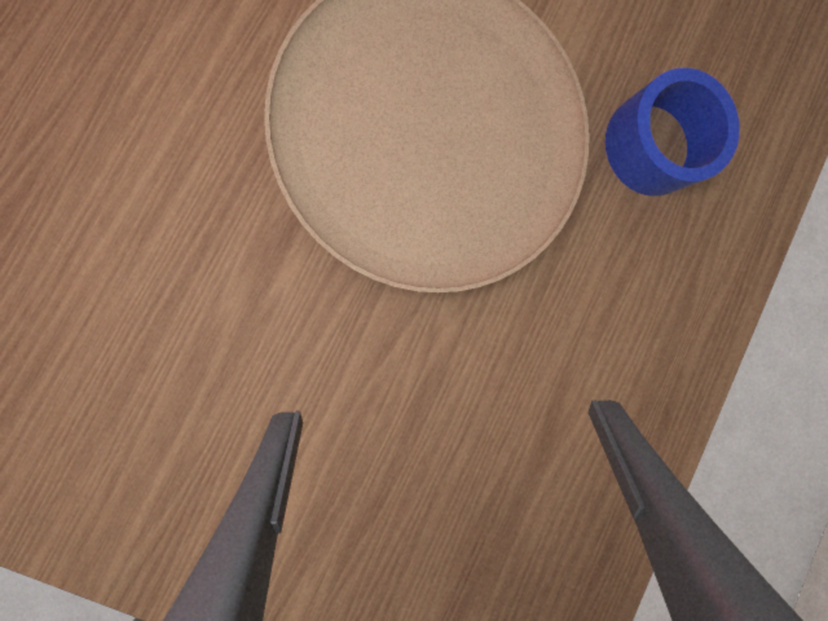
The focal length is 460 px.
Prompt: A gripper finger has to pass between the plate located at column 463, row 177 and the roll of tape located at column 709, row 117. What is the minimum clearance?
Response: approx. 1.2 inches

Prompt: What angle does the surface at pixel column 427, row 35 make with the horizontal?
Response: approx. 0 degrees

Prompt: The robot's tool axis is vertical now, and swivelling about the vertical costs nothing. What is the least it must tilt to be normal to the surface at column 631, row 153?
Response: approx. 90 degrees

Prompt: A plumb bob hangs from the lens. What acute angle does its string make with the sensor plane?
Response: approx. 81 degrees

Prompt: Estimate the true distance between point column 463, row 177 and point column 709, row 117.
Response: approx. 9.1 inches

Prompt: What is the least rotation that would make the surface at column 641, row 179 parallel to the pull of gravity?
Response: approx. 0 degrees

